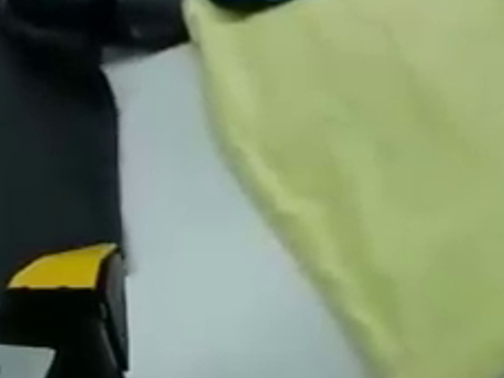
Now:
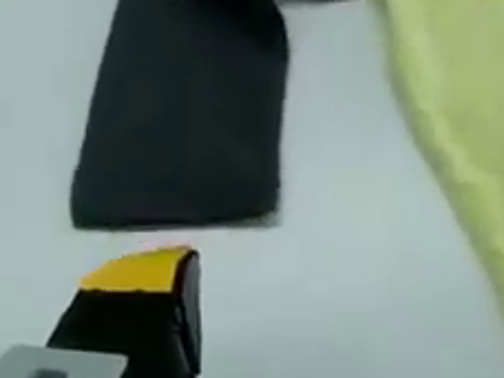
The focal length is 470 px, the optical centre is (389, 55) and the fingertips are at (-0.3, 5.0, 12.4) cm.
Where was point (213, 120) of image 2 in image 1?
[58, 188]
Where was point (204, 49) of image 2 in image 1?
[43, 121]
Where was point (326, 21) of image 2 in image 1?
[150, 72]
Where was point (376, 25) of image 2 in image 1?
[194, 69]
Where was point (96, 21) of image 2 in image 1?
out of view
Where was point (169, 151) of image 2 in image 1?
[27, 222]
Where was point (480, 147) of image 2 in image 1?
[302, 174]
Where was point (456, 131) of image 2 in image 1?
[276, 163]
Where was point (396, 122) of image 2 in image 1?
[218, 164]
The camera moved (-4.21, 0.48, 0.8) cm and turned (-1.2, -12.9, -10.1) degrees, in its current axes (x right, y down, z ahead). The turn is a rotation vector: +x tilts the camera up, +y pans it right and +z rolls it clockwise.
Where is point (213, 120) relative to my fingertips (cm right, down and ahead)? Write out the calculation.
Same point in image 1: (58, 188)
Lens distortion: too large to triangulate
Depth by eye ≈ 19.3 cm
Right of the camera ≈ -7.7 cm
Down from the camera ≈ 2.8 cm
Offset = (right, down, depth) − fingertips = (-7.7, 2.8, 19.3) − (-0.3, 5.0, 12.4) = (-7.4, -2.2, 6.9) cm
Would closing now pinch that exact spot? no
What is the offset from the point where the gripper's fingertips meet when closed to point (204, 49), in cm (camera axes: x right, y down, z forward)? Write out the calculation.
Same point in image 1: (43, 121)
Lens distortion: too large to triangulate
Depth by eye ≈ 22.0 cm
Right of the camera ≈ -9.2 cm
Down from the camera ≈ -0.3 cm
Offset = (right, down, depth) − fingertips = (-9.2, -0.3, 22.0) − (-0.3, 5.0, 12.4) = (-8.9, -5.3, 9.6) cm
Would closing now pinch that exact spot? no
